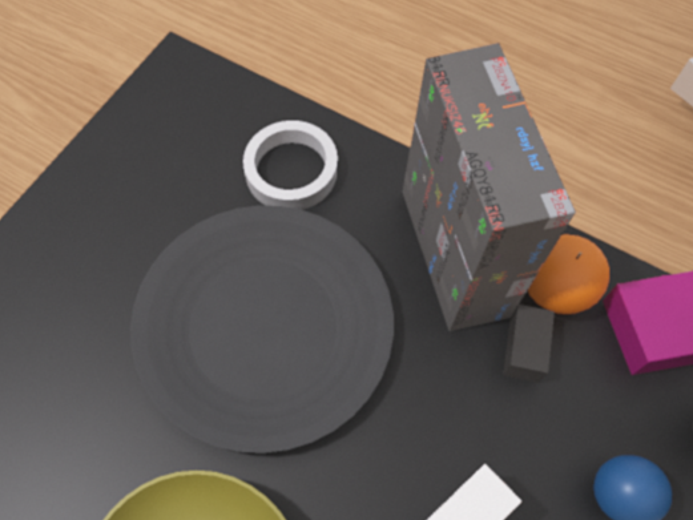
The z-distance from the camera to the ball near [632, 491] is 584 millimetres.
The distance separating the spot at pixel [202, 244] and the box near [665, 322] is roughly 433 millimetres.
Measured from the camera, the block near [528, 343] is 661 millimetres away.
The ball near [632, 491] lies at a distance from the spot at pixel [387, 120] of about 1498 millimetres.
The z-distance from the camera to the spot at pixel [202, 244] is 715 millimetres.
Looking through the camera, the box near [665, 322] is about 664 millimetres away.
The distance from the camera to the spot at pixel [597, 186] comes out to 1887 millimetres.
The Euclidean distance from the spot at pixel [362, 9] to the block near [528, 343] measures 1693 millimetres.
